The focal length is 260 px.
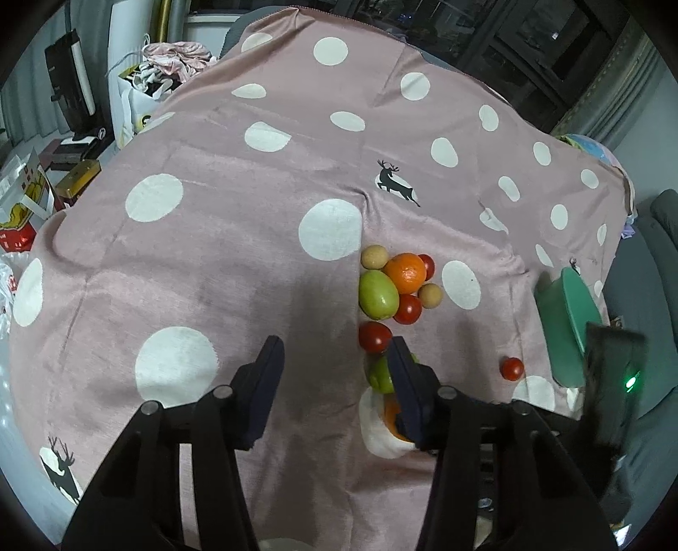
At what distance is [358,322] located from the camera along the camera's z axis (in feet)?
0.645

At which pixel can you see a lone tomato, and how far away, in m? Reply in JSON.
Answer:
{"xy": [512, 369], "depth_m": 0.238}

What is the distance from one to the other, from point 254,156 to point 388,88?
1.119 ft

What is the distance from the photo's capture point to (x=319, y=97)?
1.380 feet

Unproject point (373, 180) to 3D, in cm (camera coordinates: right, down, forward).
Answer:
(4.8, -13.8, 34.9)

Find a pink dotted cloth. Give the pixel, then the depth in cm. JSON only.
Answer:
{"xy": [237, 254], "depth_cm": 21.8}

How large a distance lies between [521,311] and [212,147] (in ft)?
1.516

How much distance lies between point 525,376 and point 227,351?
0.331m

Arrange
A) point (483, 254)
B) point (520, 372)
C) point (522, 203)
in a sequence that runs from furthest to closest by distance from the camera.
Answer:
point (522, 203), point (483, 254), point (520, 372)

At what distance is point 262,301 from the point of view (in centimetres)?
20.6

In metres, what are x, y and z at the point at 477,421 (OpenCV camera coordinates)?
(0.040, 0.042, 0.060)

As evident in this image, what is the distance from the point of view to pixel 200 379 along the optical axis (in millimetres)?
155

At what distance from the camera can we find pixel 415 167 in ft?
1.344

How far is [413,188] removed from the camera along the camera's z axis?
1.229 feet

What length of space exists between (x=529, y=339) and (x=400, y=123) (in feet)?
1.457

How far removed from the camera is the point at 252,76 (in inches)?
14.98

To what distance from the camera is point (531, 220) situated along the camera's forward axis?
492 mm

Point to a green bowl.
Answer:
[570, 322]

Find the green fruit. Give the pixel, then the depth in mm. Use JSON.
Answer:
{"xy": [377, 373], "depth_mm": 193}

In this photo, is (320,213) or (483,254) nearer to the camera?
(320,213)

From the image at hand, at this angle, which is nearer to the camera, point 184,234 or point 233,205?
point 184,234
